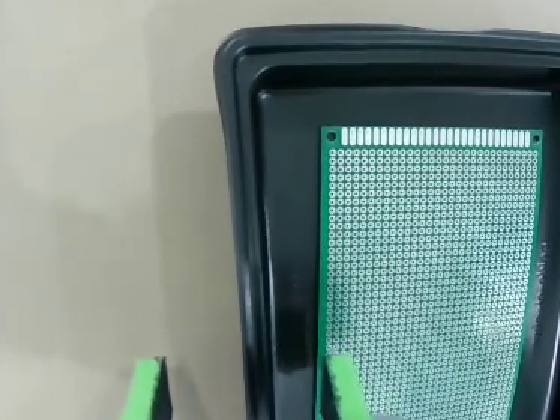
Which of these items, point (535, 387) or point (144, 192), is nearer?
point (144, 192)

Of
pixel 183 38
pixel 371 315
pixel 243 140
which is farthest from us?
pixel 371 315

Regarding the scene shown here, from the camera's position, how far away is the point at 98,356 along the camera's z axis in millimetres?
162

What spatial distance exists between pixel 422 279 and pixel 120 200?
0.324ft

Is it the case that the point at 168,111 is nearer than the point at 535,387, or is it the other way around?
the point at 168,111

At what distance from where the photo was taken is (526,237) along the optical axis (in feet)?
0.579

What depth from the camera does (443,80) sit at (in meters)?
0.156

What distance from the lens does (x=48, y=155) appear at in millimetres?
149

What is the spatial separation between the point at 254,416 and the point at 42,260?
7.9cm

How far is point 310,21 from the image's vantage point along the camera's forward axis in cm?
15.4

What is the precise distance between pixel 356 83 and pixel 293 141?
0.083 ft

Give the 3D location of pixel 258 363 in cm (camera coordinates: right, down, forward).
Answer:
(-0.5, 4.0, 13.7)

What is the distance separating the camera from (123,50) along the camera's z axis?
0.147m

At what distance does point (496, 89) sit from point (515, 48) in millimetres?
30

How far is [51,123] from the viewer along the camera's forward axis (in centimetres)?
14.8

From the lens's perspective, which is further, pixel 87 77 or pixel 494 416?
pixel 494 416

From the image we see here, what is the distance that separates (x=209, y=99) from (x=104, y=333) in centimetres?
8.0

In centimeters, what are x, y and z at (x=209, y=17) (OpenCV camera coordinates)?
(-2.0, -5.6, 15.0)

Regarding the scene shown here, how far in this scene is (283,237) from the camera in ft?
0.531

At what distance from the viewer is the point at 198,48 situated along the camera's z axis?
0.151 meters

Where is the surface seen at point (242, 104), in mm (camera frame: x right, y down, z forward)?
(-9, -25, 127)

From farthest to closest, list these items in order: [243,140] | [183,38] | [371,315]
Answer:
[371,315] → [183,38] → [243,140]
